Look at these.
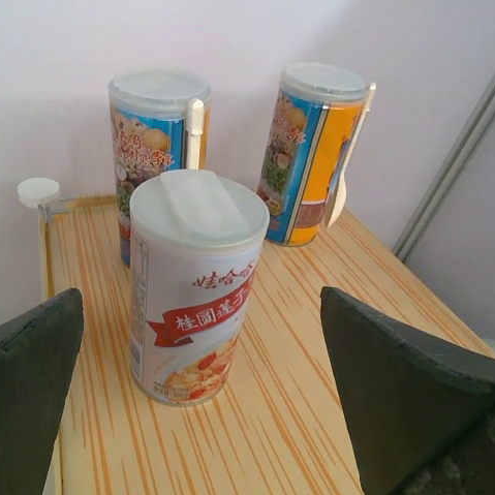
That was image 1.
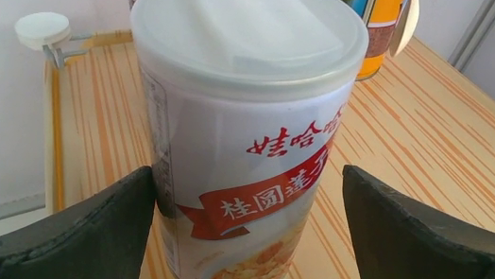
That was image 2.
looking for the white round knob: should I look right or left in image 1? left
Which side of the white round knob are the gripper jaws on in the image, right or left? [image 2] right
